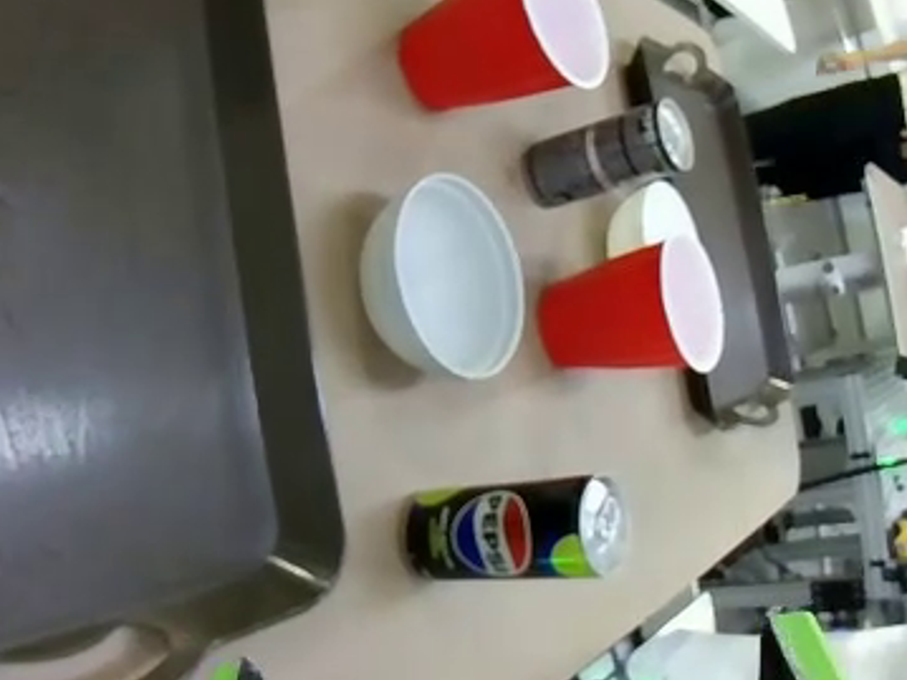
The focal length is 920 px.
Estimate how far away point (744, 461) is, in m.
1.07
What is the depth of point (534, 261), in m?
0.71
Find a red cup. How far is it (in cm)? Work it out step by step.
Location: (622, 312)
Edge pixels: (545, 346), (717, 296)
Apparent size = sqrt((717 - 545)^2 + (346 - 296)^2) = 179 px
Real size ≈ 13.8 cm
Depth = focal length * real size / apparent size = 920 * 13.8 / 179 = 70.9 cm
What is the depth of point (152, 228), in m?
0.42
